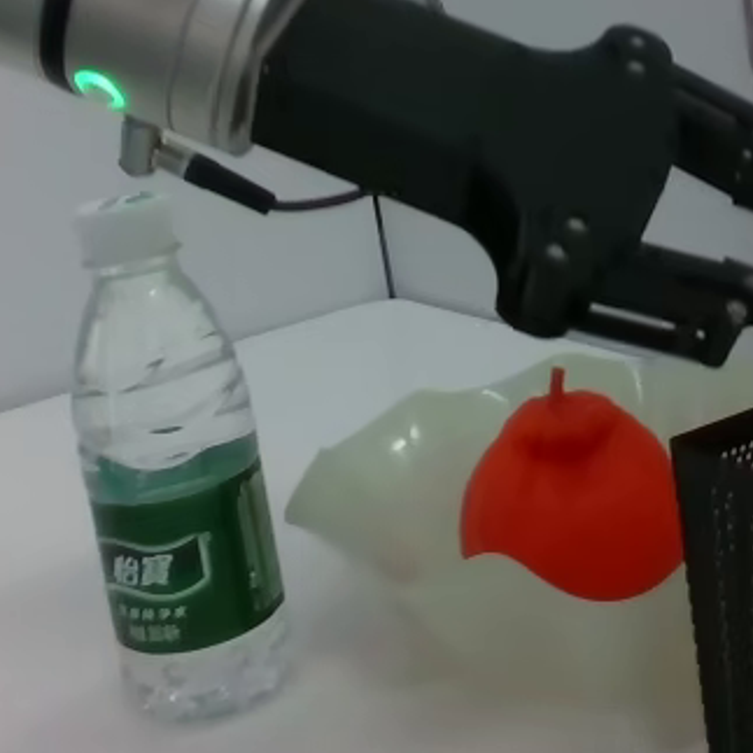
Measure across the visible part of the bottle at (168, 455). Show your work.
Physical span ≈ 5.8 cm
Edges: (83, 471), (257, 440)
Span in the image = √((257 − 83)² + (471 − 440)²) = 177 px
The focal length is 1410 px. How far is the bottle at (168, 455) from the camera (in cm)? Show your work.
Depth = focal length × physical span ÷ span in the image = 1410 × 5.8 ÷ 177 = 46.2 cm
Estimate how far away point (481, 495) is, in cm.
52.1
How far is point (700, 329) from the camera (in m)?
0.330
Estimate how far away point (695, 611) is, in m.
0.373
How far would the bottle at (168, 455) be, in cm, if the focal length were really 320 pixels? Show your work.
Depth = focal length × physical span ÷ span in the image = 320 × 5.8 ÷ 177 = 10.5 cm
